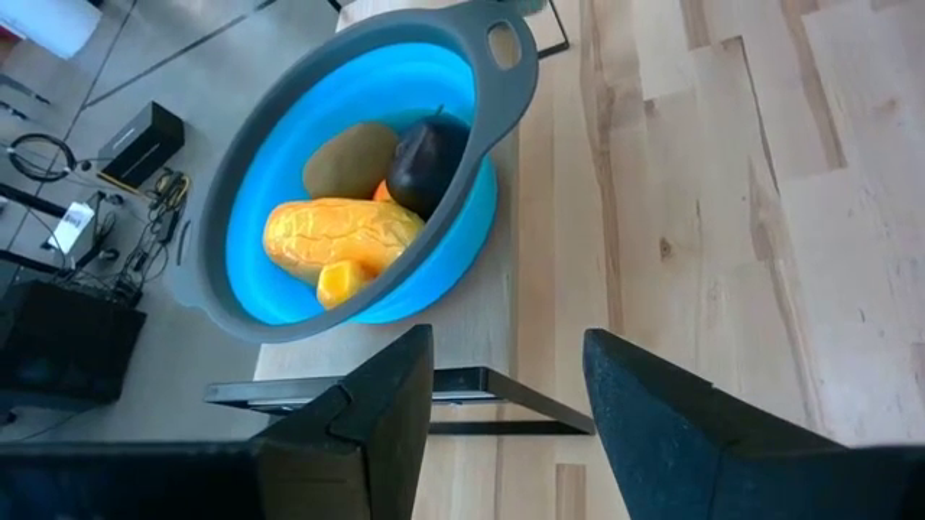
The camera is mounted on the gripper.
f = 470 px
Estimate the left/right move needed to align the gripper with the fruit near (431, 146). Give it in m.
Left 0.030 m.
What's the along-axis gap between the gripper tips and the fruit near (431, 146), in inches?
6.3 in.
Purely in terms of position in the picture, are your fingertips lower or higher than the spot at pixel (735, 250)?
Lower.
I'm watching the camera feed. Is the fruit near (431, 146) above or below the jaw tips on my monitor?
Above.
